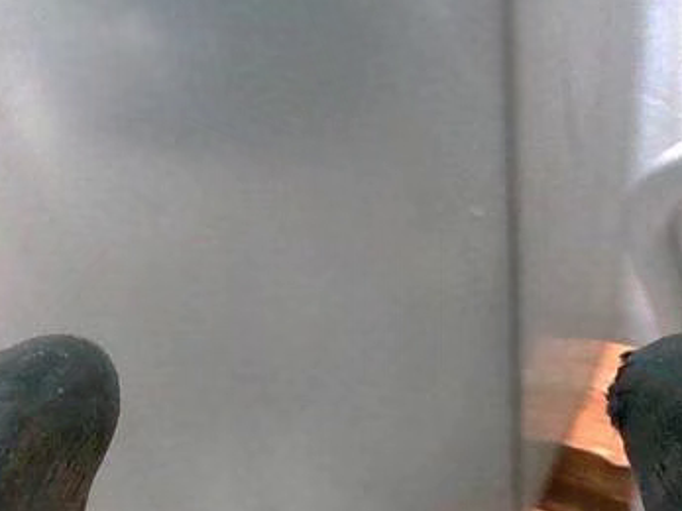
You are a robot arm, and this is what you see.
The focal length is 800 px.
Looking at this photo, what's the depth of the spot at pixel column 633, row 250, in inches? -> The camera is 14.8 inches from the spot at pixel column 633, row 250.
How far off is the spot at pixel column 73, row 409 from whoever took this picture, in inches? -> Roughly 3.4 inches.
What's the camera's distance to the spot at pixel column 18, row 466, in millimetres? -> I'd estimate 69 millimetres.
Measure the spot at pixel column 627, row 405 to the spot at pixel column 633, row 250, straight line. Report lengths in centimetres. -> About 29.4 centimetres.
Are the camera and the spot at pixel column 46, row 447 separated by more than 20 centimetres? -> No
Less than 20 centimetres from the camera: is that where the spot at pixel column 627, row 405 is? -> Yes
